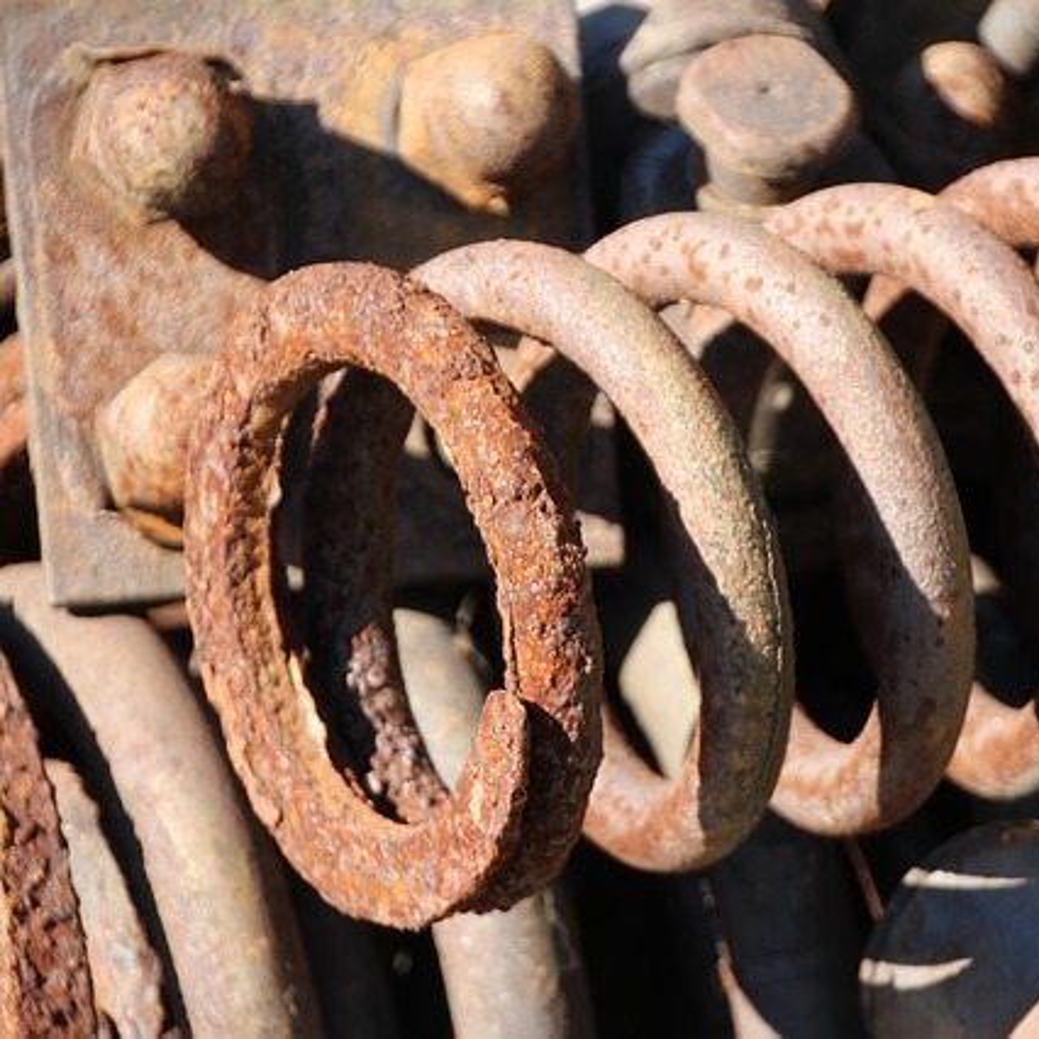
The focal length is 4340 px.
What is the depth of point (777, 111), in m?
0.954
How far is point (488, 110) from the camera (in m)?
0.941
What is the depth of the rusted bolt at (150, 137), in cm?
92.0
